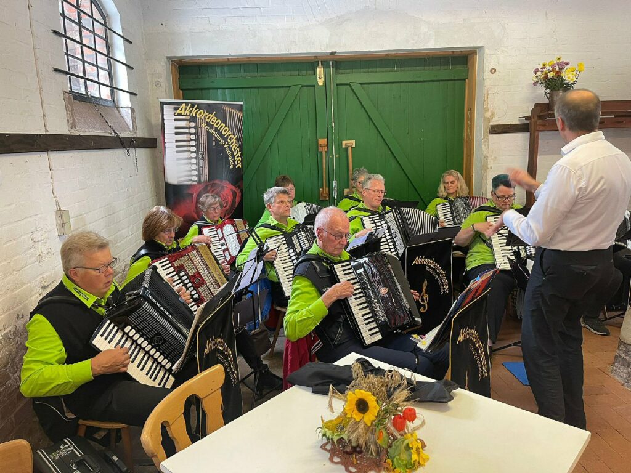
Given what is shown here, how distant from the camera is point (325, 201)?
17.5ft

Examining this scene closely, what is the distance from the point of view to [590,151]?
6.98 ft

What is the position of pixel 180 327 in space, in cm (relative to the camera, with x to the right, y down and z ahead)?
(-67, 45, 228)

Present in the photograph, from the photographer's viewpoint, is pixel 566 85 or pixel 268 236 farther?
pixel 566 85

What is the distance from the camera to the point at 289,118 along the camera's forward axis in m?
5.11

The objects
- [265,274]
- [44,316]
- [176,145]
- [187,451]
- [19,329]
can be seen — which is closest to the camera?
[187,451]

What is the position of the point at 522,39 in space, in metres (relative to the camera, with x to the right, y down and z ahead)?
(2.15, -2.04, 4.78)

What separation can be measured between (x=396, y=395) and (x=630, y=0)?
541 cm

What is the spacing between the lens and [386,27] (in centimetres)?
471

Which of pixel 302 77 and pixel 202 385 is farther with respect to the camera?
pixel 302 77

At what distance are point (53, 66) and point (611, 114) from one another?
15.5 feet

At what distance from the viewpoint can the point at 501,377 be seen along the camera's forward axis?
3.22 m

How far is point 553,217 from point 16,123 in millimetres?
2704

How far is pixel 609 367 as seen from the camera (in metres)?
3.29

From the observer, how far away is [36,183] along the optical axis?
8.23 ft

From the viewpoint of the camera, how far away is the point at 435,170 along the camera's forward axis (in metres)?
5.32

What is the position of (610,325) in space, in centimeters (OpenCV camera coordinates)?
(261, 79, 409)

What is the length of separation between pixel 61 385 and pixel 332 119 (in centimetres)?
397

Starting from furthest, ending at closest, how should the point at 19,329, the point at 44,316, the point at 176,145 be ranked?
the point at 176,145, the point at 19,329, the point at 44,316

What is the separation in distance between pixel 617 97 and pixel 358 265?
4187 mm

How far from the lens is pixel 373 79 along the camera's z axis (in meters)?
5.06

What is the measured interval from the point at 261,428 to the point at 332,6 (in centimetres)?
433

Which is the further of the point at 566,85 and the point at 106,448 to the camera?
the point at 566,85
